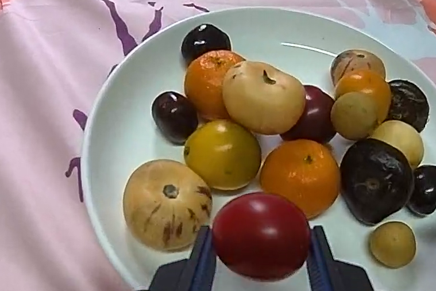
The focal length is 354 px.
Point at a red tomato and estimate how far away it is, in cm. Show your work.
Pixel: (260, 236)
Endpoints: (212, 224), (309, 248)
Apparent span = √((309 − 212)² + (248 − 224)²) = 100 px
Physical span ≈ 3.2 cm
Depth = focal length × physical span / apparent span = 354 × 3.2 / 100 = 11.3 cm
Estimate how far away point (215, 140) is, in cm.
18.3
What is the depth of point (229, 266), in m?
0.110
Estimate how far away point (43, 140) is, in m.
0.206
